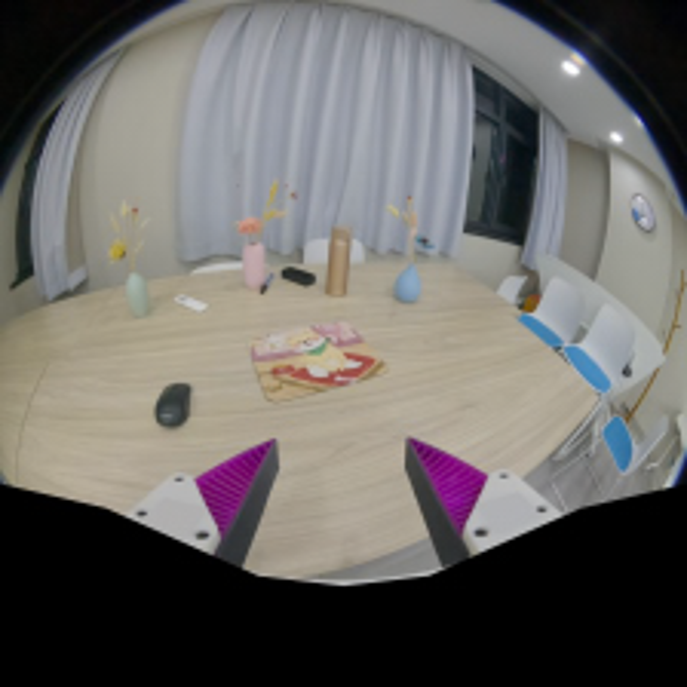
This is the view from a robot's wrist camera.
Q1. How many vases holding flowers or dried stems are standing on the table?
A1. Three vases

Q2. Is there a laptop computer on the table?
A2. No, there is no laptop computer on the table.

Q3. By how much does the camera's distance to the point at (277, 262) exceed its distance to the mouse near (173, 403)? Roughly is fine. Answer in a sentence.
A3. With the mouse near (173, 403) set to zero depth, the point at (277, 262) sits at 1038 mm.

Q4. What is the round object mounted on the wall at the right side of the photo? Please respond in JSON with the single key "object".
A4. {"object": "clock"}

